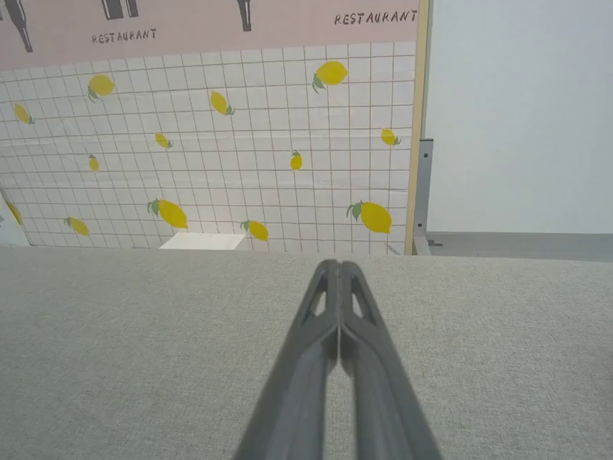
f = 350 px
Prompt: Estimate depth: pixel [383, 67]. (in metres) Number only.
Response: 0.785

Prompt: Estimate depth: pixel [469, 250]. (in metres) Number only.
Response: 1.098

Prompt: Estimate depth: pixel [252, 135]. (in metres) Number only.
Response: 0.916

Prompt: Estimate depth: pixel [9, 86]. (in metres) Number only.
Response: 0.991

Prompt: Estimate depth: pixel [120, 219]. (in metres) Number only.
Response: 1.124

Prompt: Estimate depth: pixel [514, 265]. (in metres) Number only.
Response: 0.407

